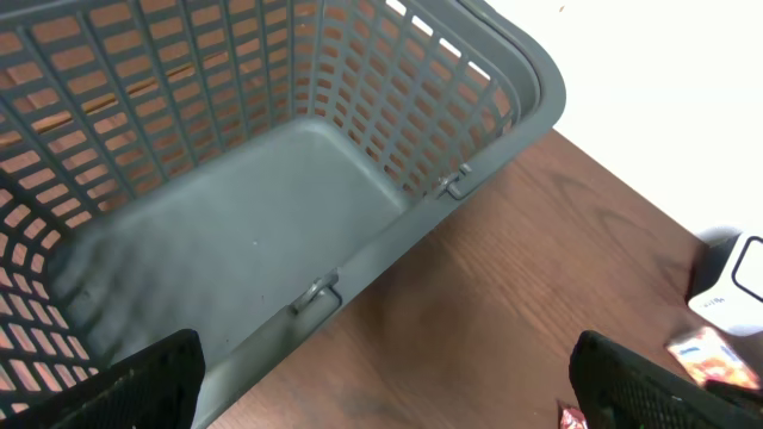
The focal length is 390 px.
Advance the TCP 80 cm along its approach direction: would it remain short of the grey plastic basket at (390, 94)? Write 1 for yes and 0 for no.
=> 0
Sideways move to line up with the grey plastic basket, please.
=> Right by 0.6 cm.
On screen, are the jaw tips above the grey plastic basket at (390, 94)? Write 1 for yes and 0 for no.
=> 0.
